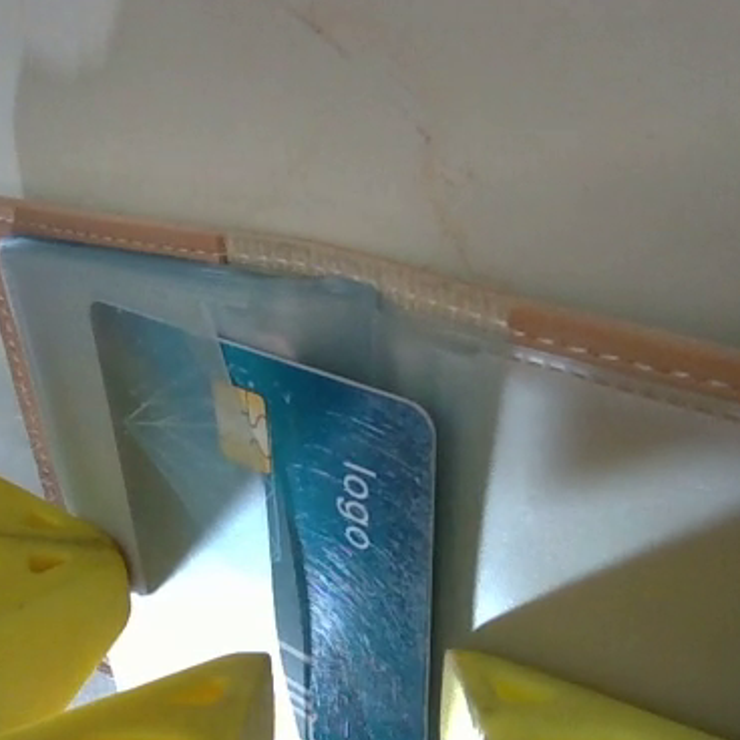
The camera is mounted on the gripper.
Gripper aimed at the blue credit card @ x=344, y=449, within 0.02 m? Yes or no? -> No
